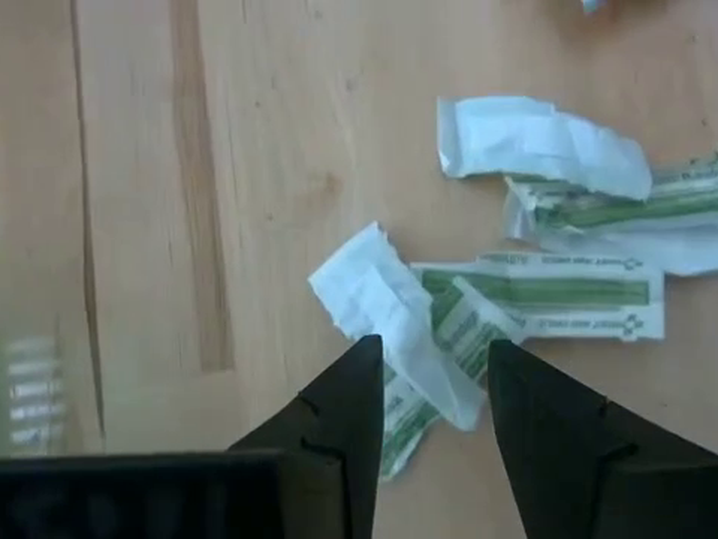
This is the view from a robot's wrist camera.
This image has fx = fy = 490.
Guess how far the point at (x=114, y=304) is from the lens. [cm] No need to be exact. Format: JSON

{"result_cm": 15}

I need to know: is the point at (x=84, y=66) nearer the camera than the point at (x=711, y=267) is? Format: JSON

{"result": false}

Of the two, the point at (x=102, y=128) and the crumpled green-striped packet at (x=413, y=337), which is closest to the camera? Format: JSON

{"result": "crumpled green-striped packet at (x=413, y=337)"}

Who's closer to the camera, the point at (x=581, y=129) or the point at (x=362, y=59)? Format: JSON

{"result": "point at (x=581, y=129)"}

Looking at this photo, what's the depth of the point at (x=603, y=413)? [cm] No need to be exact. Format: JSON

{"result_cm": 7}

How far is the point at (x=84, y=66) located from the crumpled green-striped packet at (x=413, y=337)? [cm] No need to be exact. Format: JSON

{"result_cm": 14}

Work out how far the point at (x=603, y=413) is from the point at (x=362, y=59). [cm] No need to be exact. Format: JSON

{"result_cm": 11}

